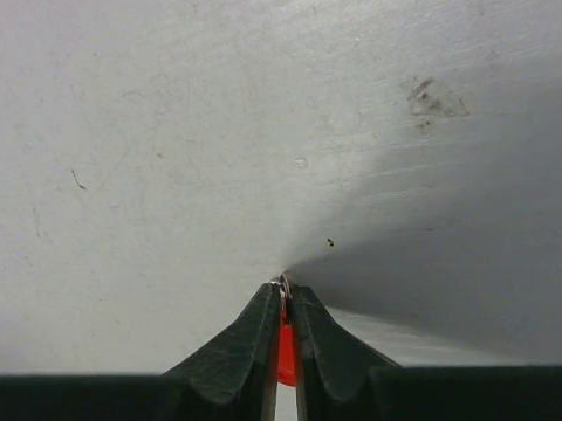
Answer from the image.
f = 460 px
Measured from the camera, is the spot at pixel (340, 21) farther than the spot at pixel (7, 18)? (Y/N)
N

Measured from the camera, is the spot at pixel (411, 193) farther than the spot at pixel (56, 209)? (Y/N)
N

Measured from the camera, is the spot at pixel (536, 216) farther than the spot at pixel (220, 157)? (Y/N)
N

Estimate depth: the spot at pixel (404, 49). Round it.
About 10 cm.

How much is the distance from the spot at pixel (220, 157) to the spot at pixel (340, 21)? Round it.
approx 6 cm

